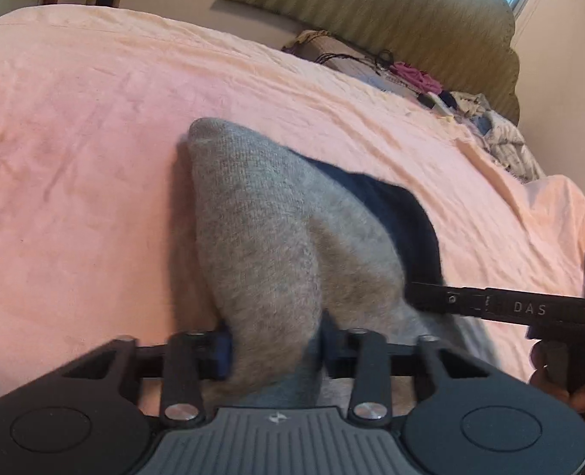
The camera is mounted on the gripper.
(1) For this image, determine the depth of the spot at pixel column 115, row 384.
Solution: Approximately 2.5 inches.
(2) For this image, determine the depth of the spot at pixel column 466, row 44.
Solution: Approximately 51.0 inches.
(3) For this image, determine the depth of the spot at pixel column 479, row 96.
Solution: Approximately 57.1 inches.
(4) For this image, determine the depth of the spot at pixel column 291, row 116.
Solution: Approximately 14.7 inches.
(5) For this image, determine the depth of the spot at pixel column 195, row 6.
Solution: Approximately 40.1 inches.
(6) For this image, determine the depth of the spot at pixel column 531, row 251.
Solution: Approximately 18.8 inches.
